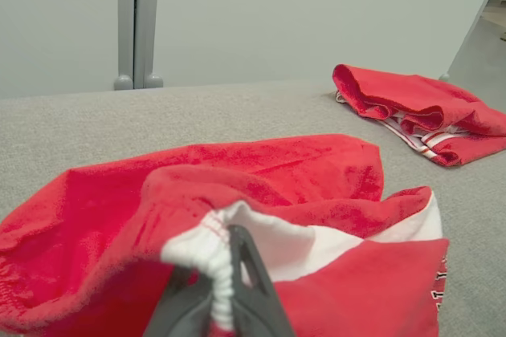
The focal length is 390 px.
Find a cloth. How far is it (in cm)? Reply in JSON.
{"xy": [426, 110], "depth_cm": 43.0}
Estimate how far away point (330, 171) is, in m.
0.302
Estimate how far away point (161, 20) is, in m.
0.774
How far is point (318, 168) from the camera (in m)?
0.300
